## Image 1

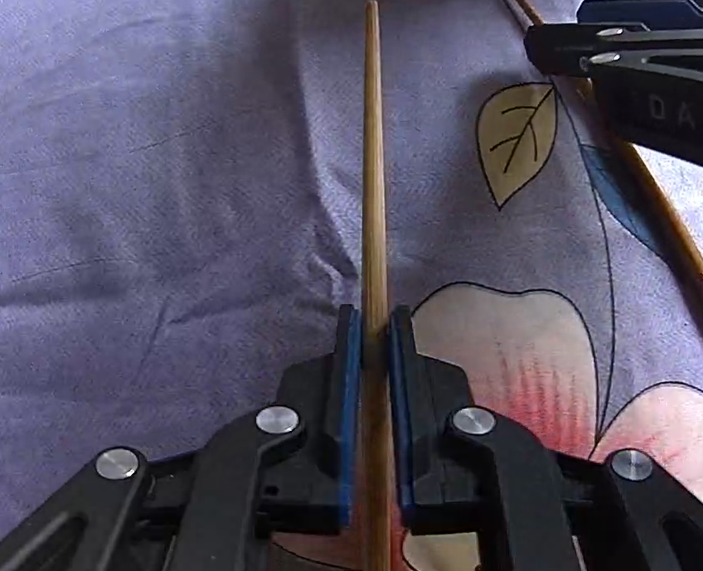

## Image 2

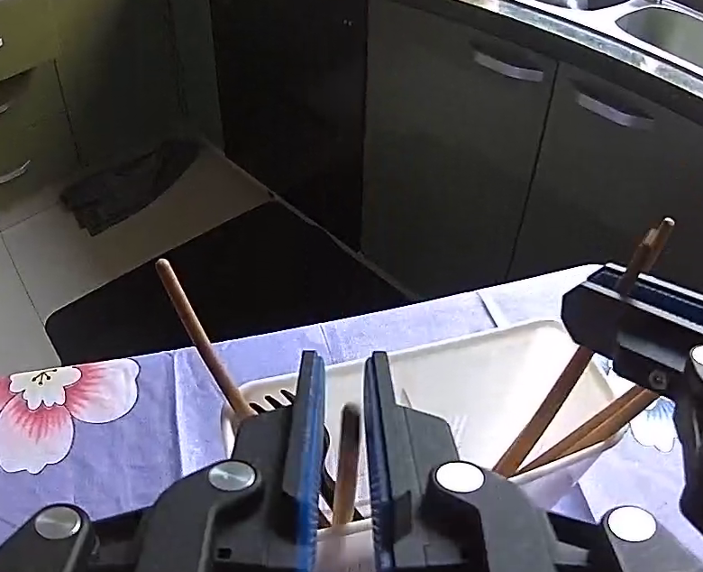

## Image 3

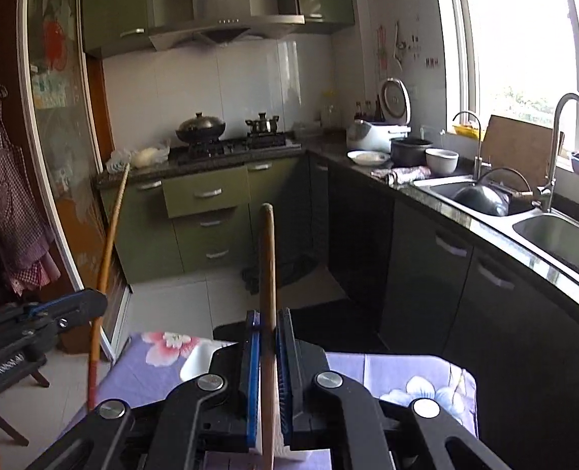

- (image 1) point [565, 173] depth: 16.5 cm
